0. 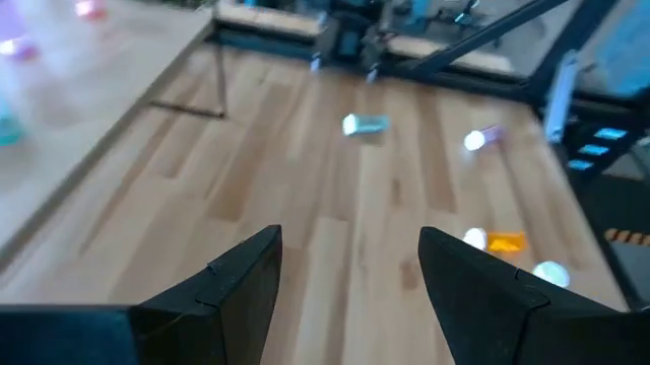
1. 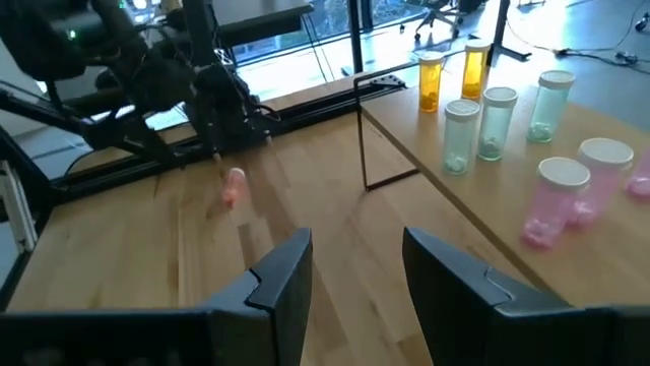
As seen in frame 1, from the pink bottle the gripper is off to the left.
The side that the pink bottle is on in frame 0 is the left.
